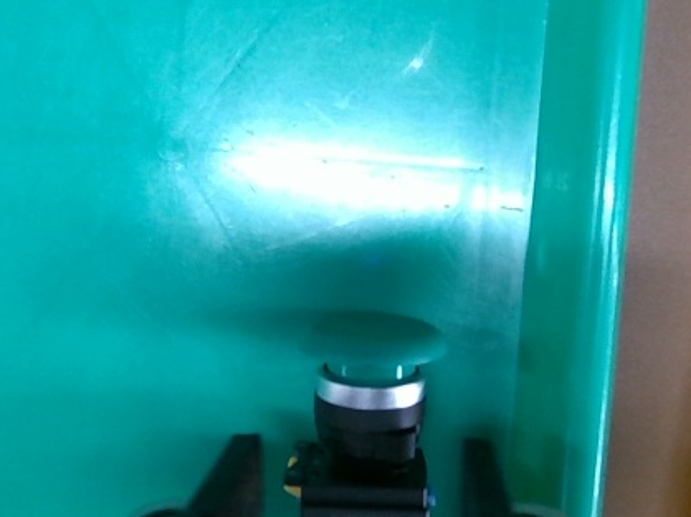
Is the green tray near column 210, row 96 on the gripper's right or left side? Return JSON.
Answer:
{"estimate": "left"}
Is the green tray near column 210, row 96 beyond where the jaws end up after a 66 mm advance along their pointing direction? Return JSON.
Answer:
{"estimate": false}
